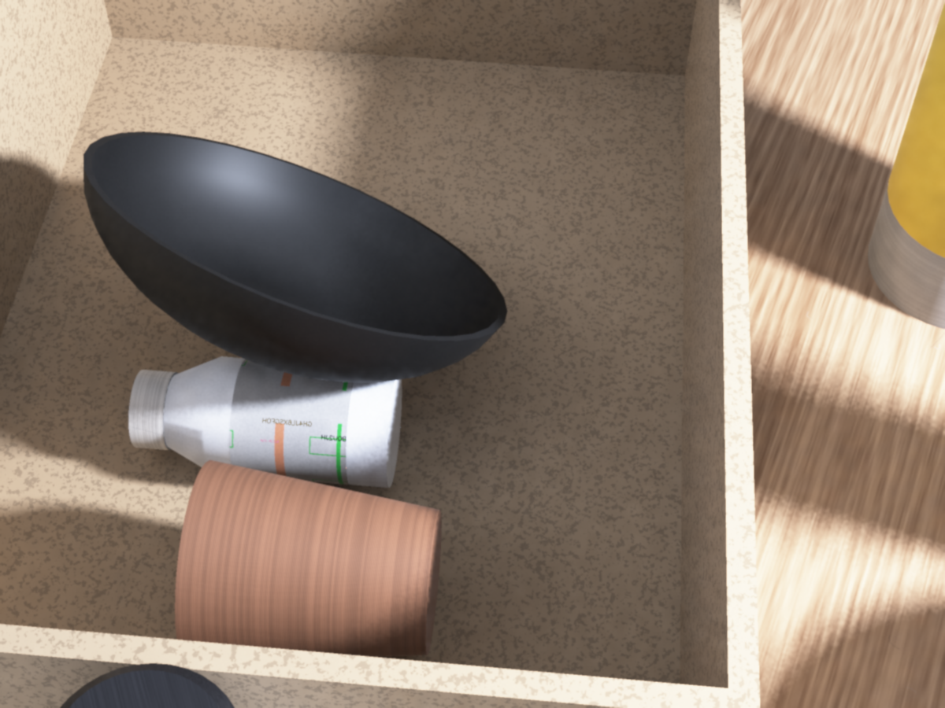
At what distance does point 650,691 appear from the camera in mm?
403

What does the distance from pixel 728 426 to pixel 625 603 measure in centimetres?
11.9

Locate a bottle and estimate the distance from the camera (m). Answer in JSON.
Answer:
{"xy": [271, 421], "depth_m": 0.553}

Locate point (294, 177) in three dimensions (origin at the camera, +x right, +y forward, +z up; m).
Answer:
(-0.075, 0.631, 0.074)

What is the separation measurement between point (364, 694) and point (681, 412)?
0.782 feet

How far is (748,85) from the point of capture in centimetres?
73.4

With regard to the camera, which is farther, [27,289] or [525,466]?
[27,289]

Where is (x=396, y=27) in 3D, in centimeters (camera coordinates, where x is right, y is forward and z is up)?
(-3.7, 72.7, 15.7)

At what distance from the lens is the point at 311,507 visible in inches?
19.72

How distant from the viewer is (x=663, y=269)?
655 mm

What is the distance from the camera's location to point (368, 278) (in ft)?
2.04

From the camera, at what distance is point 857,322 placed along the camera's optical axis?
2.101 feet

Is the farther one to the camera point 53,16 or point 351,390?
point 53,16

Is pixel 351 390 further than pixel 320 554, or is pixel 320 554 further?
pixel 351 390

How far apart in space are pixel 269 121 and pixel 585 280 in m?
0.17

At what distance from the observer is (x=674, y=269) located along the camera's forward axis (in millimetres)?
655

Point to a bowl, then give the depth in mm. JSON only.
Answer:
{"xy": [287, 259], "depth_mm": 620}

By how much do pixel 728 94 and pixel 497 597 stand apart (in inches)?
7.98

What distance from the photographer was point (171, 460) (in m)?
0.59
